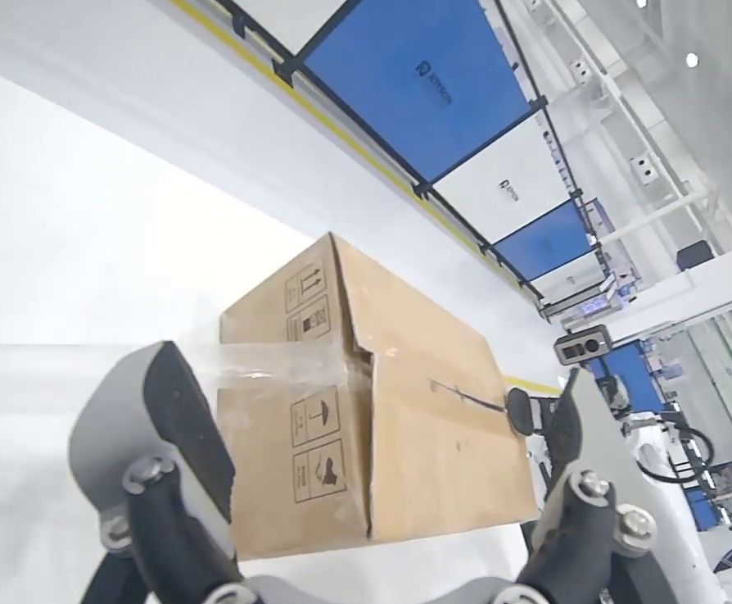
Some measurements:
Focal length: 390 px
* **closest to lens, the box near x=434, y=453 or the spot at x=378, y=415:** The spot at x=378, y=415
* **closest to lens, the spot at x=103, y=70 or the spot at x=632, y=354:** The spot at x=103, y=70
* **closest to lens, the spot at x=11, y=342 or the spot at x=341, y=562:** The spot at x=11, y=342
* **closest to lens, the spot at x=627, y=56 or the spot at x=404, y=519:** The spot at x=404, y=519
